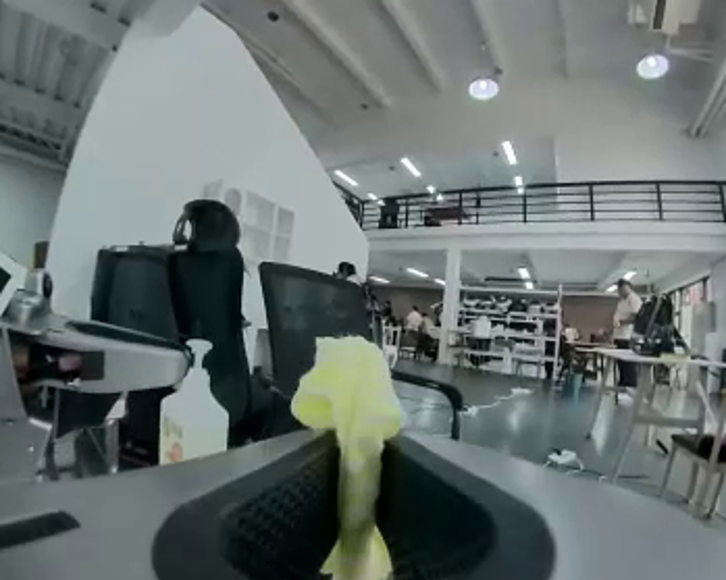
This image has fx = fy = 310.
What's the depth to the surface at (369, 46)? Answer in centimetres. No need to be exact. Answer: Roughly 516 centimetres
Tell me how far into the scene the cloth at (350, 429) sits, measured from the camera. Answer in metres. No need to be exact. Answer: Roughly 0.09 metres
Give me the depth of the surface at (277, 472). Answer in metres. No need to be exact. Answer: Roughly 0.07 metres
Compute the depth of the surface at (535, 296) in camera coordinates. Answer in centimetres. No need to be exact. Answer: Roughly 535 centimetres
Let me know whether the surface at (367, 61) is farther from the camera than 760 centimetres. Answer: No
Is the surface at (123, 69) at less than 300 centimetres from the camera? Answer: Yes
